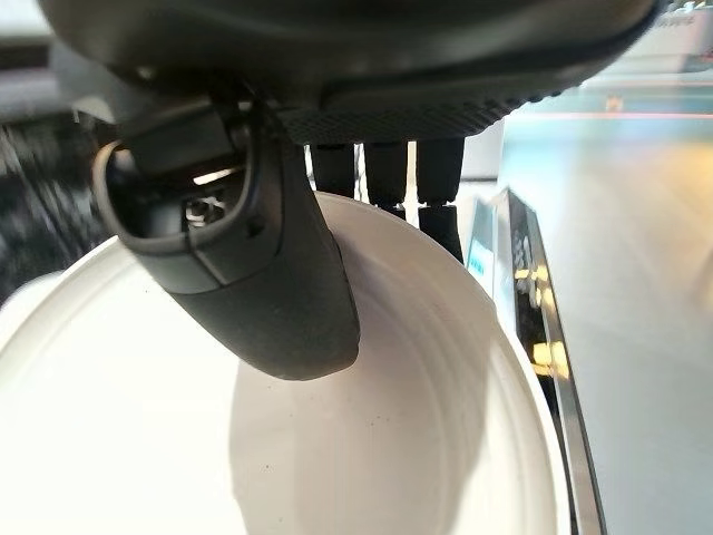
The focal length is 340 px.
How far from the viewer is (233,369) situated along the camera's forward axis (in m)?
0.126

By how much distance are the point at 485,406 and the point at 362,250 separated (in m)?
0.062

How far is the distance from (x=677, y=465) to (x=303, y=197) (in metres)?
0.182

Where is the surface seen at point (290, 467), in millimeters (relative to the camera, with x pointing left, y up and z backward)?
(22, -63, -112)

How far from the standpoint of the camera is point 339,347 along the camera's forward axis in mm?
92

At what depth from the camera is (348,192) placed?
0.126m

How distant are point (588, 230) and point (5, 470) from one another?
38.5 cm

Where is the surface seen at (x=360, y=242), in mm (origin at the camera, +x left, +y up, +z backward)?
(-2, 12, -115)

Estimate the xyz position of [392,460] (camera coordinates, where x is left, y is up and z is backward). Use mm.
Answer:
(-12, -59, -110)

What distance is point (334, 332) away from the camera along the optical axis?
8.8 cm

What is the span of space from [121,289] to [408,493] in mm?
126

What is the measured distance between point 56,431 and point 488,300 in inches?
5.90

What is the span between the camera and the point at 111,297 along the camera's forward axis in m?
0.129

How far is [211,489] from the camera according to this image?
11.2 cm

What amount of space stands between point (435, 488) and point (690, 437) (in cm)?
12.6

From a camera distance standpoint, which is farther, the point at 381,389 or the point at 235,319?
the point at 381,389

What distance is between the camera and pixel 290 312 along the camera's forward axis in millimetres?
72

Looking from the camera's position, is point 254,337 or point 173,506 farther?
point 173,506

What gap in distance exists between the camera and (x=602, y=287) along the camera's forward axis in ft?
0.764

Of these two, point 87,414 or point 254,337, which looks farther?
point 87,414

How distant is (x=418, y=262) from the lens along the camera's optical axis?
10.9 cm
